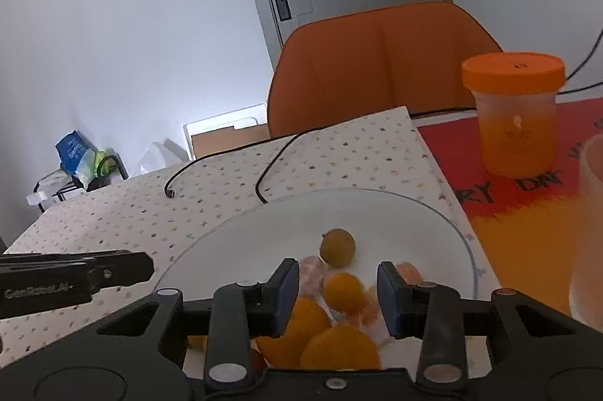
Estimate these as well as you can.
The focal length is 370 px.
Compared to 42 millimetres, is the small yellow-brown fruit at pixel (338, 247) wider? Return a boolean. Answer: False
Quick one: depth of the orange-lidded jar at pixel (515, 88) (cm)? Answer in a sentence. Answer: The camera sees the orange-lidded jar at pixel (515, 88) at a depth of 27.7 centimetres.
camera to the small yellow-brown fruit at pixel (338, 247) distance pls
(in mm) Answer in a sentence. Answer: In this image, the depth of the small yellow-brown fruit at pixel (338, 247) is roughly 251 millimetres.
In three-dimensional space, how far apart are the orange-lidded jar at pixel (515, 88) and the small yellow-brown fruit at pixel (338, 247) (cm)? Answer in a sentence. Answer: The orange-lidded jar at pixel (515, 88) and the small yellow-brown fruit at pixel (338, 247) sit about 19.6 centimetres from each other.
